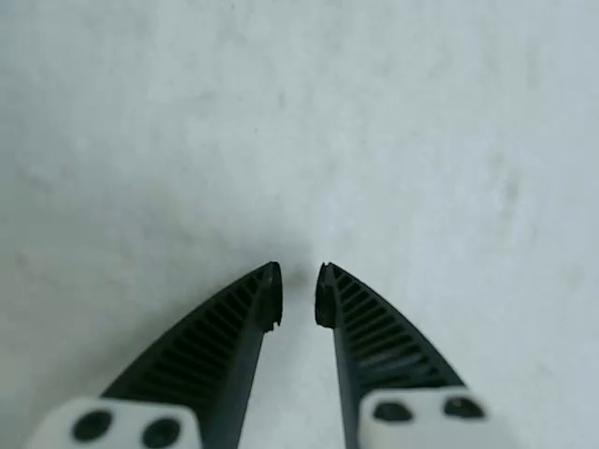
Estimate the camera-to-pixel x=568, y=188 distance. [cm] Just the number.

17.9

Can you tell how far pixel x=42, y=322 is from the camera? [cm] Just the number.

12.0

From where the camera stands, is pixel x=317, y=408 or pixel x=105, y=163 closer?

pixel x=105, y=163

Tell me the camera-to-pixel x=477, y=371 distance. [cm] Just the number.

17.2

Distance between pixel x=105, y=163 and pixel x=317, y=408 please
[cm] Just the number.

10.8

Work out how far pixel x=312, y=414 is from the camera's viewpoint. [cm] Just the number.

15.0

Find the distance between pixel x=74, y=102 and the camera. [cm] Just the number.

11.9

